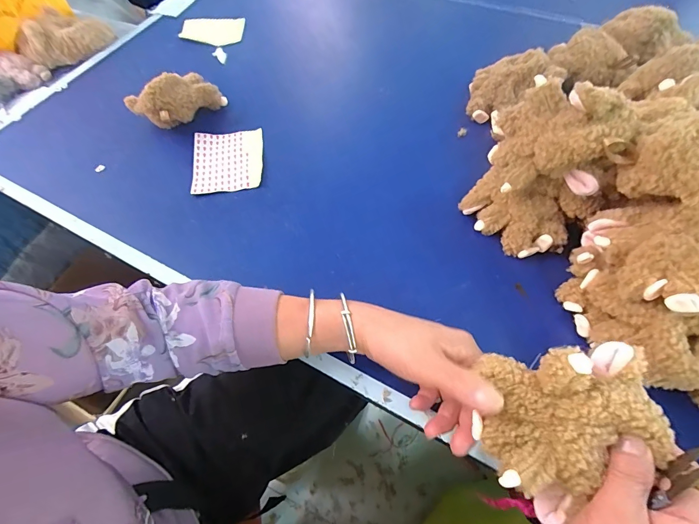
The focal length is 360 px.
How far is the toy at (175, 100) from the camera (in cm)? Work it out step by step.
Edge pixels: (123, 99), (227, 103)
Actual size ≈ 15.3 cm
Apparent size = sqrt((227 - 123)^2 + (103 - 99)^2) = 104 px
Distance = focal length * actual size / apparent size = 360 * 15.3 / 104 = 53.0 cm
